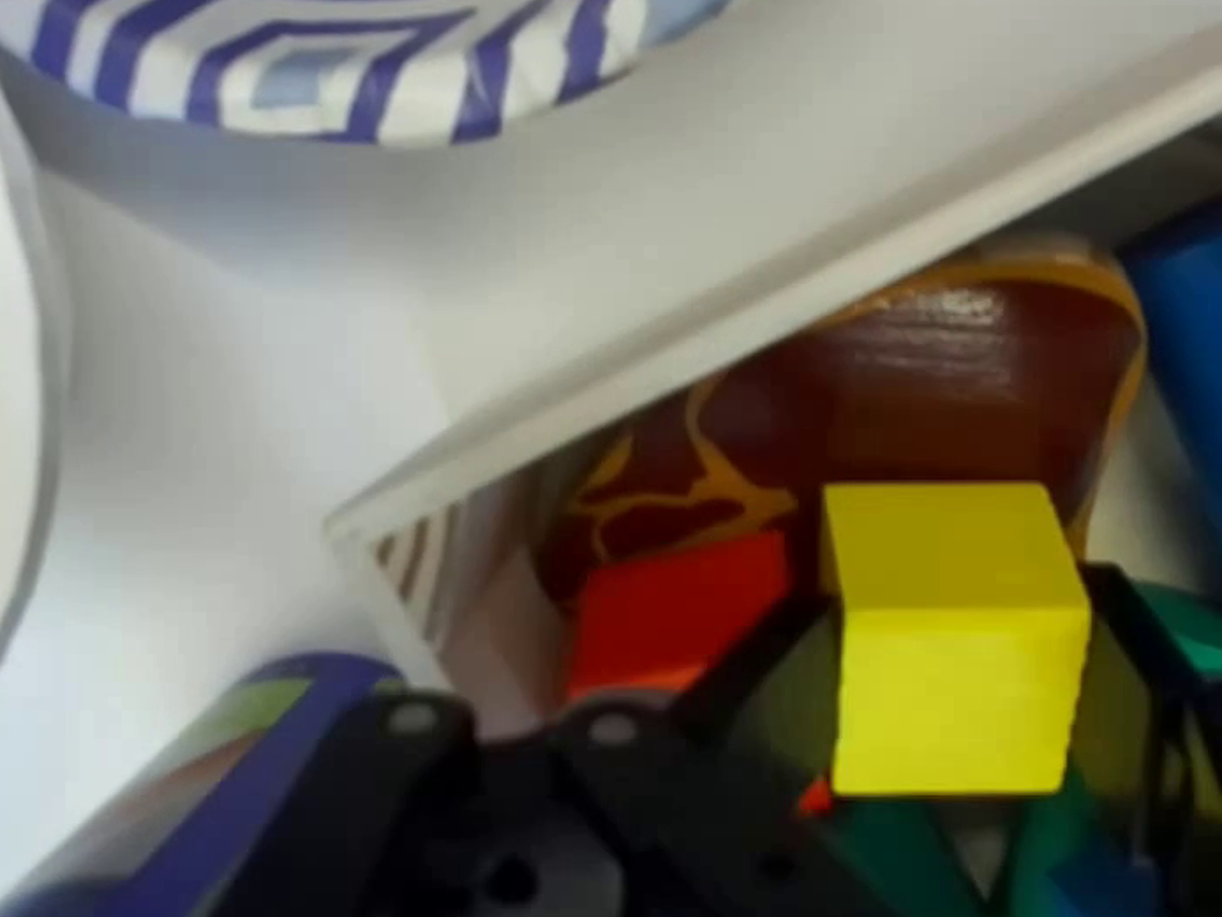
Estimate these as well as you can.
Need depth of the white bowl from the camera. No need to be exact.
Approx. 0.15 metres
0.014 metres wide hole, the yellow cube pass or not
Nope
